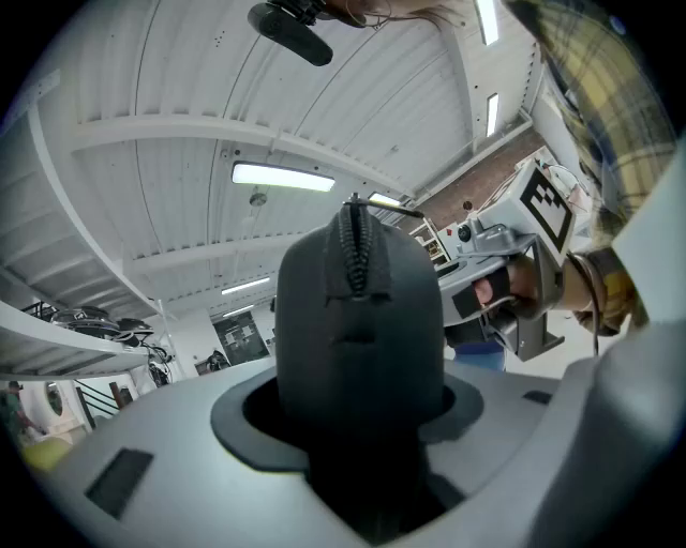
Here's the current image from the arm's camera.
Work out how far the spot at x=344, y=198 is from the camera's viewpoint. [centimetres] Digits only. 298.8
